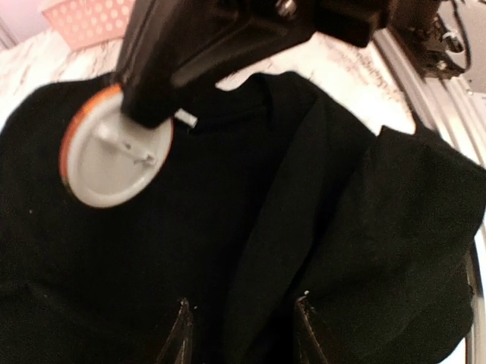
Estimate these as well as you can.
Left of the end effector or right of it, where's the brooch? left
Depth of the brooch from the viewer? ~7.0 centimeters
